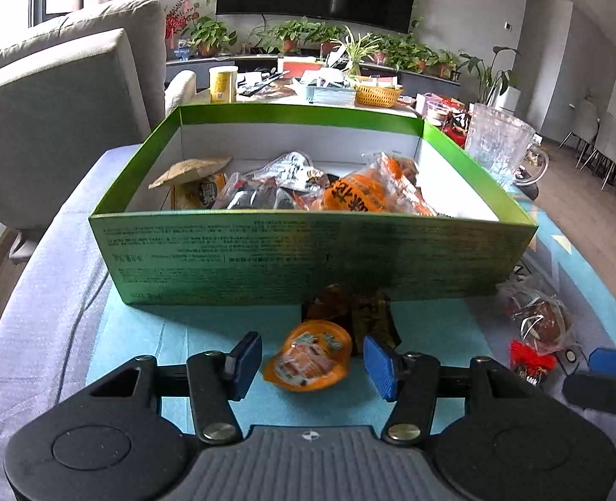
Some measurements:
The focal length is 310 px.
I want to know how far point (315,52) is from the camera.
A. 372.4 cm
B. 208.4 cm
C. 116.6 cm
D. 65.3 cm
B.

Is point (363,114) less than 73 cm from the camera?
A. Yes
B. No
A.

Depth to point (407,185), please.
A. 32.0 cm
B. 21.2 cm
B.

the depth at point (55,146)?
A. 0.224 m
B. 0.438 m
B.

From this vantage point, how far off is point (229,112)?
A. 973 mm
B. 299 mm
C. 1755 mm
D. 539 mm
B.

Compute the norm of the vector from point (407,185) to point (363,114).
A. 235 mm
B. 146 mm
B.

